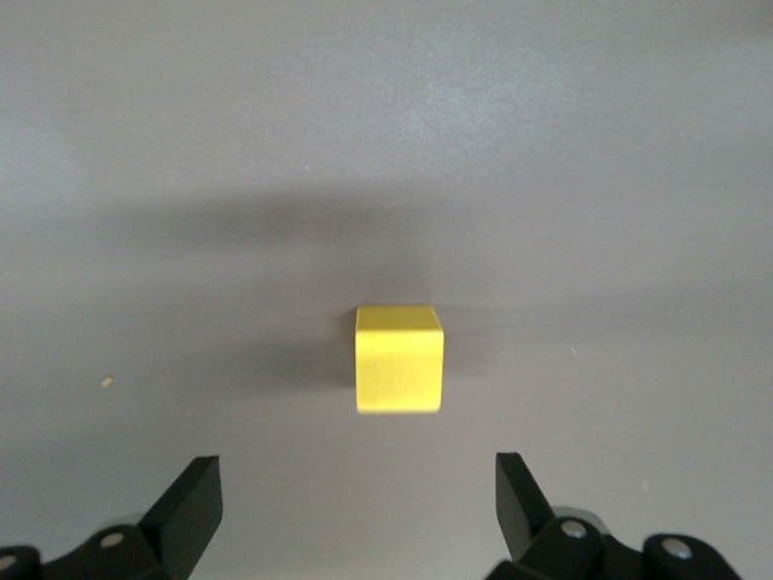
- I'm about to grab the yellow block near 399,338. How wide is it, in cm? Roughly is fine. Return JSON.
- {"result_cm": 5}
